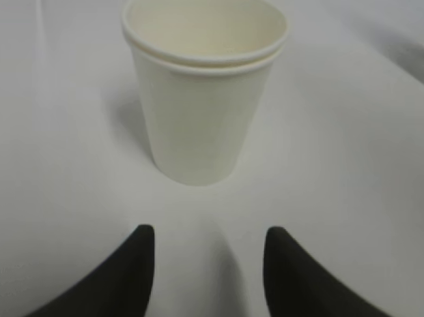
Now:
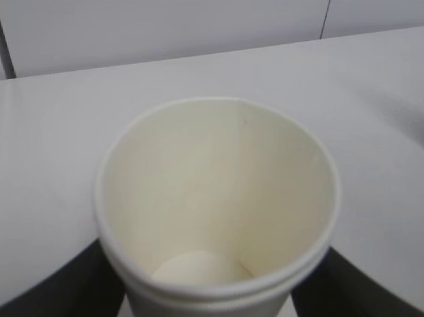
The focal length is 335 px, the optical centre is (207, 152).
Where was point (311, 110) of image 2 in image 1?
[299, 30]
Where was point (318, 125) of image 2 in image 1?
[303, 42]
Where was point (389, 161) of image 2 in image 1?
[356, 70]
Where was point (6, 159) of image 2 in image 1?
[44, 53]
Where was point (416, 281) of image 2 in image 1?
[352, 143]
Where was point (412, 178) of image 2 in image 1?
[371, 82]
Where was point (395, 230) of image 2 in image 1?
[345, 114]
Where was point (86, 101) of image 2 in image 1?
[104, 14]
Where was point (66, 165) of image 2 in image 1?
[92, 59]
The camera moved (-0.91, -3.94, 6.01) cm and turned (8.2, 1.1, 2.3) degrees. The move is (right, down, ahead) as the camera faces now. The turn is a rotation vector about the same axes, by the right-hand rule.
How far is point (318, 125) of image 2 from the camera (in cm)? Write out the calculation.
Same point in image 1: (303, 42)
Lens distortion: small
With the camera's turn undone = (303, 42) rotated by (-8.2, -1.1, -2.3) degrees = (289, 90)
Shift in y = 90 - 125 = -35 px
Pixels from centre = 90 - 152 = -62 px
Depth = (focal length * move down - pixels from centre * move ahead) / shift = (335 * (-3.94) - (-62) * 6.01) / (-35) = (-1319.9 - (-372.62)) / (-35) = -947.28 / (-35) = 27.1 cm
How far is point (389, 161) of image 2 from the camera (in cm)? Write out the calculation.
Same point in image 1: (356, 70)
Lens distortion: small
With the camera's turn undone = (356, 70) rotated by (-8.2, -1.1, -2.3) degrees = (342, 114)
Shift in x = 342 - 389 = -47 px
Pixels from centre = 342 - 207 = 135 px
Depth = (focal length * move right - pixels from centre * move ahead) / shift = (335 * (-0.91) - 135 * 6.01) / (-47) = (-304.85 - 811.35) / (-47) = -1116.2 / (-47) = 23.7 cm
